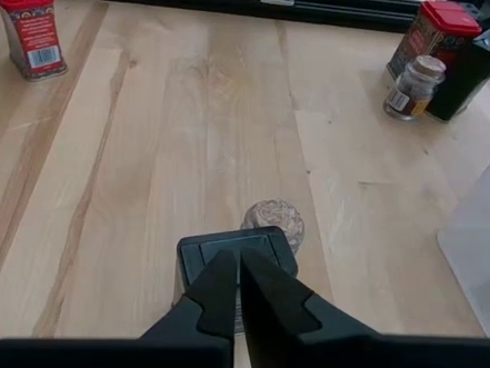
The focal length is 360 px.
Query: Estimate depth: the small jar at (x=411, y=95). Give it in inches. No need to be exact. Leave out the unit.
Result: 15
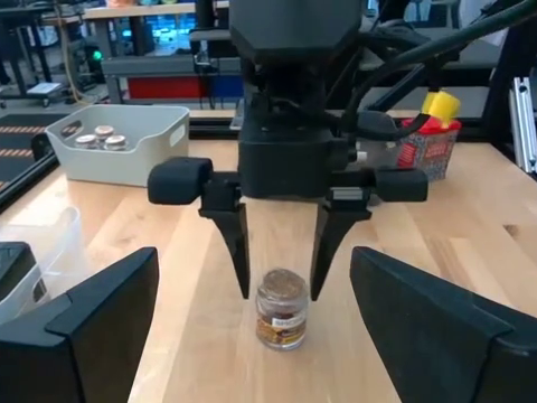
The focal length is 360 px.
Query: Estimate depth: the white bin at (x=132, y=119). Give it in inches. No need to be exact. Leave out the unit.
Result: 24
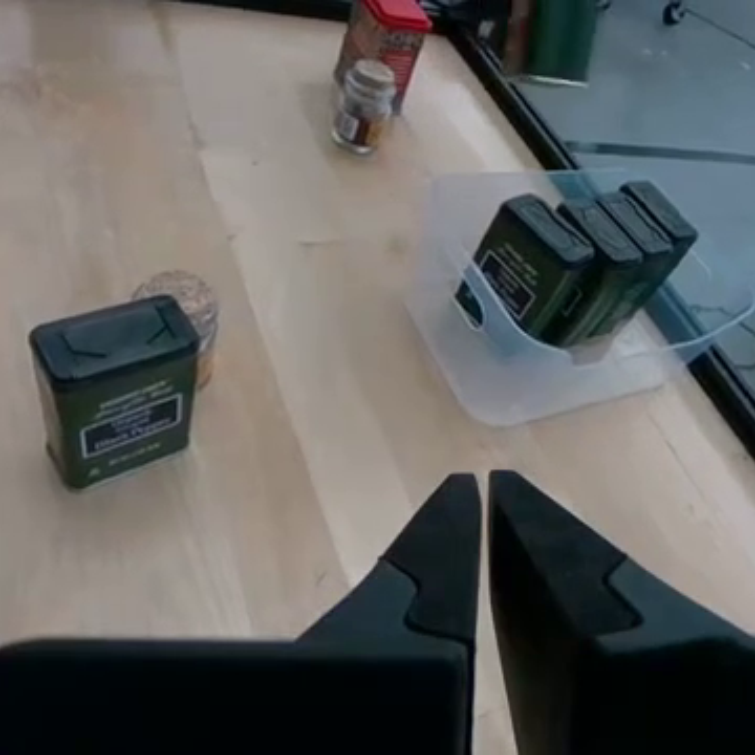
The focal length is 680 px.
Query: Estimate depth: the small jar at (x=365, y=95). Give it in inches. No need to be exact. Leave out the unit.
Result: 20
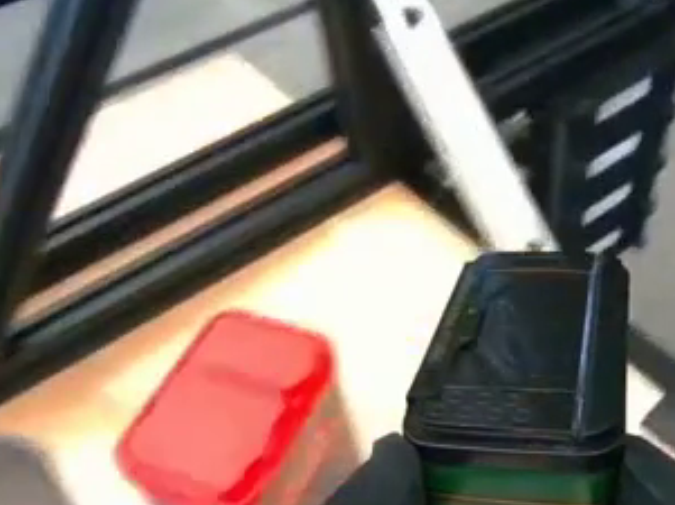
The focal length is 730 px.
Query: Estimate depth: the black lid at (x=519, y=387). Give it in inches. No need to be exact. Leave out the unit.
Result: 4
